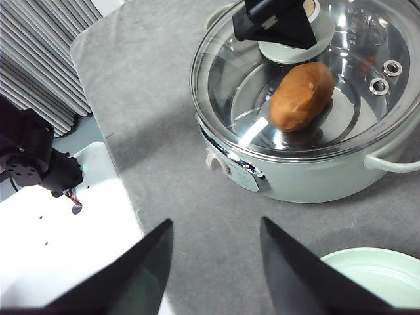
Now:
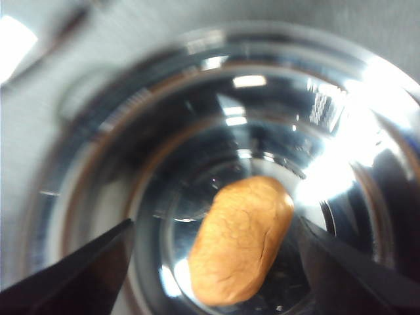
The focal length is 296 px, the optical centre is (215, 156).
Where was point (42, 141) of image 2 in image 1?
[175, 77]
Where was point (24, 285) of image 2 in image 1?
on the gripper
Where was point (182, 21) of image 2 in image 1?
hidden
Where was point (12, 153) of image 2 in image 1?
[155, 84]
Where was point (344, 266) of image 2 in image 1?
on the gripper
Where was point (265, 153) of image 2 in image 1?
hidden
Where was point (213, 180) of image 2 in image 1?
hidden
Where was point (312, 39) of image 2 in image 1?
out of view
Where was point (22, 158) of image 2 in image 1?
[161, 86]
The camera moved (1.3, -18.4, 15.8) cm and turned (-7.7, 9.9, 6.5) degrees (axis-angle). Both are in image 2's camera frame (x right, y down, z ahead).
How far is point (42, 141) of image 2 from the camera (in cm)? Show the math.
Match in image 1: (175, 77)
Lens distortion: small
Corrected for the turn = (175, 77) rotated by (7.7, -9.9, -6.5) degrees = (106, 37)
Disparity in y = 37 − 141 = -104 px
Pixels from centre = 37 − 156 = -119 px
Depth = (focal length × move down − pixels from centre × move ahead) / disparity = (296 × (-18.4) − (-119) × 15.8) / (-104) = (-5446.4 − (-1880.2)) / (-104) = -3566.2 / (-104) = 34.3 cm
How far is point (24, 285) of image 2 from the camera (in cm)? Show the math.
Match in image 1: it moves with the camera, so can't triangulate
Estimated depth ≈ 7.5 cm
